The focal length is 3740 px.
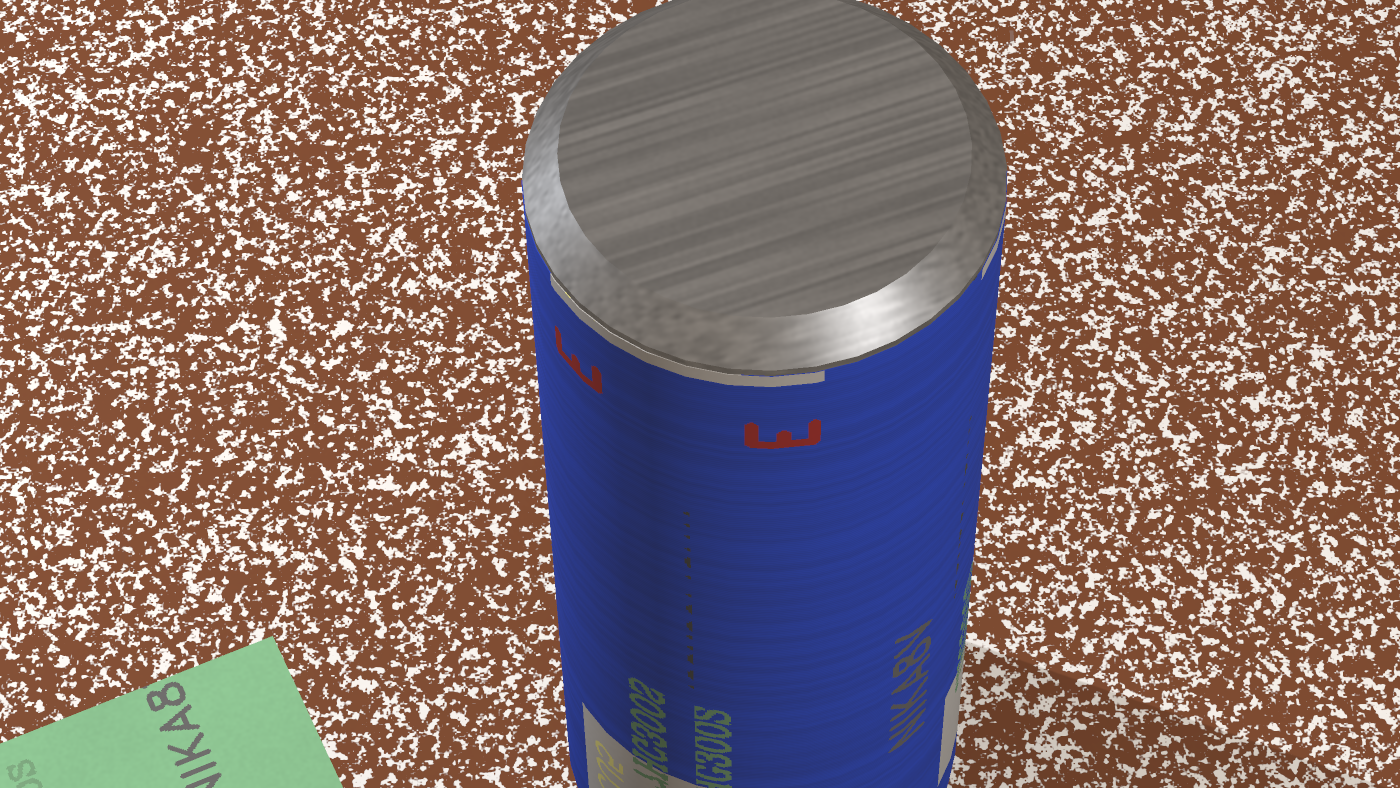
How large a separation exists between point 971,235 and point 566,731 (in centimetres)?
14.1

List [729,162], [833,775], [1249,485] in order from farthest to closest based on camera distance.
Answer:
[1249,485] → [833,775] → [729,162]

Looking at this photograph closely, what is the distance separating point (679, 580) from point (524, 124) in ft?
0.53

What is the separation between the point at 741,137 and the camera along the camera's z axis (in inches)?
16.00

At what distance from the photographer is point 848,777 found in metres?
0.47

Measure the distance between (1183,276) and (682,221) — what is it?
0.18 meters

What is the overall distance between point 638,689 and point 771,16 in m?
0.09

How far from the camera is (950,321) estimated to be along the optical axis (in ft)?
1.32

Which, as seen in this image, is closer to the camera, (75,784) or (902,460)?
(902,460)

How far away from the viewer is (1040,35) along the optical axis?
58.7cm

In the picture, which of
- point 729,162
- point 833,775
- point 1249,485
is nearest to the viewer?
point 729,162

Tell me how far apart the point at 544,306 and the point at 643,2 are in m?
0.19

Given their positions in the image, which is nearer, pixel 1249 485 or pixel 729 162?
pixel 729 162

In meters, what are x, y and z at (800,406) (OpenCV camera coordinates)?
(0.011, 0.001, 0.400)

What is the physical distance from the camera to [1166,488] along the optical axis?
0.54 meters

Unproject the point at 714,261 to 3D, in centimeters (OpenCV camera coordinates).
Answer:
(0.2, -1.4, 39.7)

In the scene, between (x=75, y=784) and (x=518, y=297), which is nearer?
(x=75, y=784)

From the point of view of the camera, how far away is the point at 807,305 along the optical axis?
39.4cm

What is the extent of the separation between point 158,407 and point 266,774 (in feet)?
0.28

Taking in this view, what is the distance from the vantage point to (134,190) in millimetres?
572

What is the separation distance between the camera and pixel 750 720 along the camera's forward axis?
0.46 m

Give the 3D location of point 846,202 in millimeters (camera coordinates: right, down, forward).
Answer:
(16, -21, 401)

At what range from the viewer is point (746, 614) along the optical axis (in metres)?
0.44
